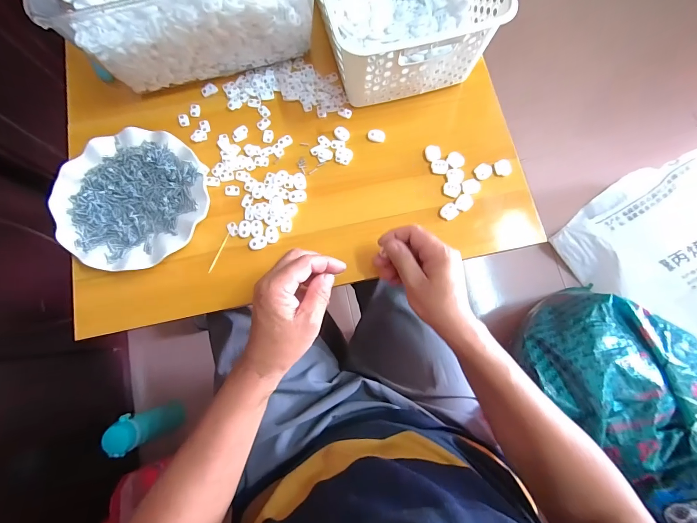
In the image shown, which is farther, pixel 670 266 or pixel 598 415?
pixel 670 266

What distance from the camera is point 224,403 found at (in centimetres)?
30.7

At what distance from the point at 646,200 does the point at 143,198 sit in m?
1.176

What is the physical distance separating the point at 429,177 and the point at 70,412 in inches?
33.74

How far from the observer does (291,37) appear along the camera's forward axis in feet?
1.420

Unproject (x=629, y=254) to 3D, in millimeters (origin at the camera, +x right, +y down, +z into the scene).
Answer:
(758, -18, 885)

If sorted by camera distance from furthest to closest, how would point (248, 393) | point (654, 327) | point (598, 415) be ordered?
point (654, 327) > point (598, 415) > point (248, 393)

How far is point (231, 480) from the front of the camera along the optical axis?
0.323 meters

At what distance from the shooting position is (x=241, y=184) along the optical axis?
0.436 m

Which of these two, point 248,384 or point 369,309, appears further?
point 369,309

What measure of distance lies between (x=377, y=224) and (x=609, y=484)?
1.130 ft

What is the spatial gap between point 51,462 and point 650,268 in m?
1.465

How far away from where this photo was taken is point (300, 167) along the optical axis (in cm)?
44.2

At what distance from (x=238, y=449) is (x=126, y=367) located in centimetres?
68.5

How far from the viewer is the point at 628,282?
2.920 ft

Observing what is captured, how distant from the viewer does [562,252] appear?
2.973 feet

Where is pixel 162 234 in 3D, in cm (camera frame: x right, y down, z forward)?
(-23.4, -3.3, 41.4)

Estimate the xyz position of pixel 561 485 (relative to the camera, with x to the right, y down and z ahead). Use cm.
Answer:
(19.4, 20.3, 29.8)

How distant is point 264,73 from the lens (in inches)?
18.51

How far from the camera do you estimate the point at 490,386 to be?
33.3cm

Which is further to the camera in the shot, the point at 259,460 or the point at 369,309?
the point at 369,309

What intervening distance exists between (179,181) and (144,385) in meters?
0.734

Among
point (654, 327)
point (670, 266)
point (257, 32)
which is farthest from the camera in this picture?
point (670, 266)
